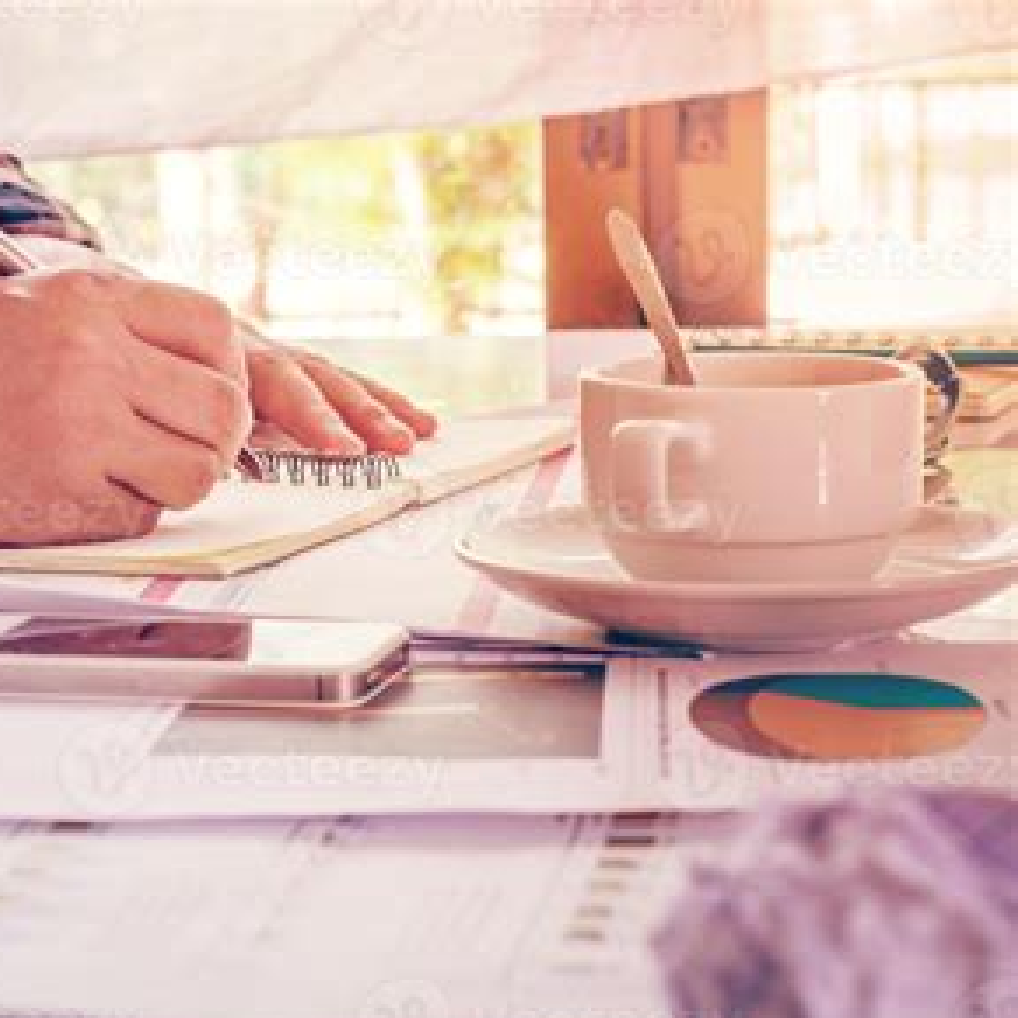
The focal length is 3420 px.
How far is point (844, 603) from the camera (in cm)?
76.4
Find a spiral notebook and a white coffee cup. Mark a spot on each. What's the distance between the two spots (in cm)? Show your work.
Spiral notebook: at (288, 509), depth ≈ 95.8 cm
White coffee cup: at (753, 467), depth ≈ 79.2 cm
Gap across the image ≈ 10.3 cm
Depth gap = 95.8 - 79.2 = 16.6 cm
Total distance = sqrt(gap across the image^2 + depth gap^2) = sqrt(10.3^2 + 16.6^2) = 19.5 cm
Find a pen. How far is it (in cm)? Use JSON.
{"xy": [1, 257], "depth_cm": 98.8}
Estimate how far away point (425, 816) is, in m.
0.69
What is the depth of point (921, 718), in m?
0.73
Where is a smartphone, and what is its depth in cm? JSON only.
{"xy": [155, 659], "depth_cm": 77.6}
